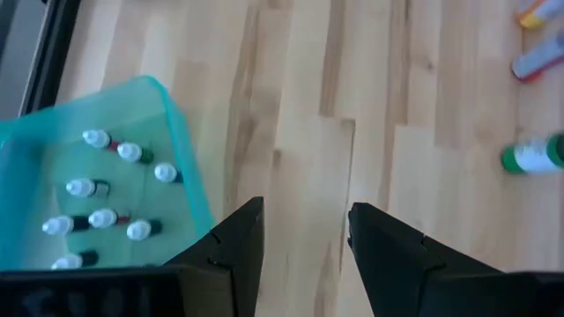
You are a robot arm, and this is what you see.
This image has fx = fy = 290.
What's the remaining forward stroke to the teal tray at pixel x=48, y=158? Still 21.4 cm.
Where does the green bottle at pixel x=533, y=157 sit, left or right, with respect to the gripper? I'm going with right.
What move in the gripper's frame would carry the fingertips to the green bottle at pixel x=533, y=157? It's 22.6 cm right, 3.2 cm down and 15.7 cm forward in the gripper's frame.
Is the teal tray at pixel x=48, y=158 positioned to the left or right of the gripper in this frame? Left, that's it.
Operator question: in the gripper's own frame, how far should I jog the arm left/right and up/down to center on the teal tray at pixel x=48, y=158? To line the gripper up with the teal tray at pixel x=48, y=158 in its own frame, it should move 28.8 cm left and 5.4 cm down.
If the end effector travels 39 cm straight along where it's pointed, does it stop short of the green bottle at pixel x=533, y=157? No.
